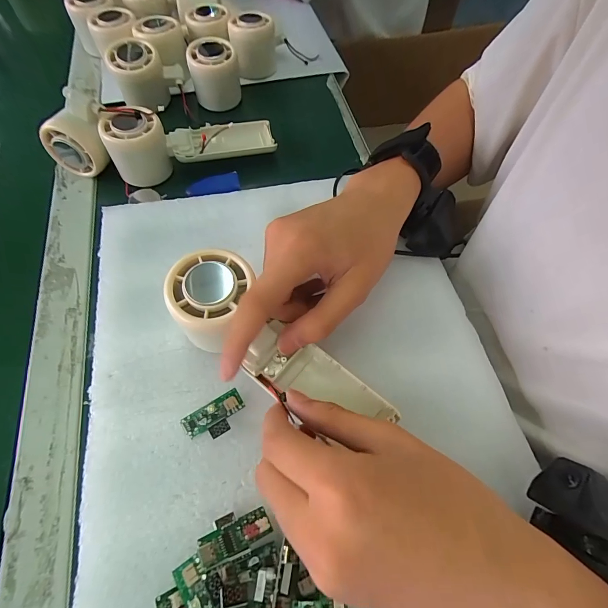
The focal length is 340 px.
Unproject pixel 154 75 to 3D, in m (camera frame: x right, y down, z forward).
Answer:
(-0.167, -0.255, 0.381)

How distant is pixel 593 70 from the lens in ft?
0.587

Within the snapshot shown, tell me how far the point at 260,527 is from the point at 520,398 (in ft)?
0.674

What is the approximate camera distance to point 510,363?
0.858ft

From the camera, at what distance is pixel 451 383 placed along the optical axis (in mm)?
245

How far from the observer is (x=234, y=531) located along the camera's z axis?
7.16 inches

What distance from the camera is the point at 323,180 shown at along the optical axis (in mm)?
331

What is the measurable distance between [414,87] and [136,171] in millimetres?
696

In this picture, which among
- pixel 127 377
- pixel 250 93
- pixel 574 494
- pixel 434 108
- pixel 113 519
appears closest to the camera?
pixel 574 494

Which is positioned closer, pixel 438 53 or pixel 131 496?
pixel 131 496

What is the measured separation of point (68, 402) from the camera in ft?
0.827

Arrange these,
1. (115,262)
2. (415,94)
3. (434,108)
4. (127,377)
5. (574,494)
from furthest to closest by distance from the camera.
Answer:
(415,94) > (434,108) > (115,262) > (127,377) > (574,494)

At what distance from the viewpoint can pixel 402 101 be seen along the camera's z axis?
0.791 meters

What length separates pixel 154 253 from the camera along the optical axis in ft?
0.944

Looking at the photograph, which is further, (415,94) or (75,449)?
(415,94)

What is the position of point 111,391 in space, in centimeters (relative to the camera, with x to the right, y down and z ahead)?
(-12.8, 5.8, 22.7)

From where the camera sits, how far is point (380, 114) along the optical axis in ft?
2.660

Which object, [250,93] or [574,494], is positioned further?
[250,93]

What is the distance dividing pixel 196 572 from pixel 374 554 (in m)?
0.105

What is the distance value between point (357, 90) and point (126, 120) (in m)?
0.577

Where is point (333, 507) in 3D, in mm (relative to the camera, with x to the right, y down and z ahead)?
(11, 75, 126)

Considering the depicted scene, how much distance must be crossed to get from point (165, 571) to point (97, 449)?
0.080m

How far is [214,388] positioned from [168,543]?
0.286 ft
